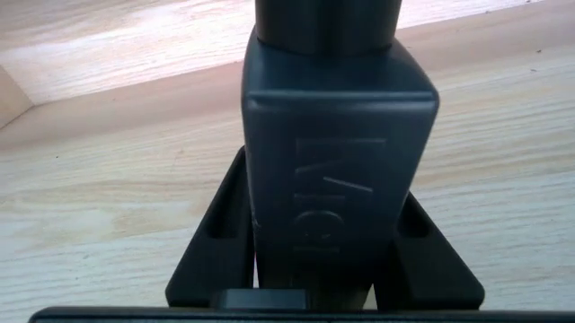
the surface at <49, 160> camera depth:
30.0 cm
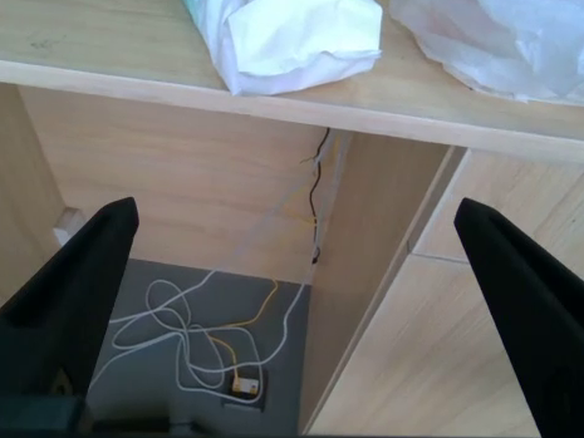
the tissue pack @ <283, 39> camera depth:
27.1 cm
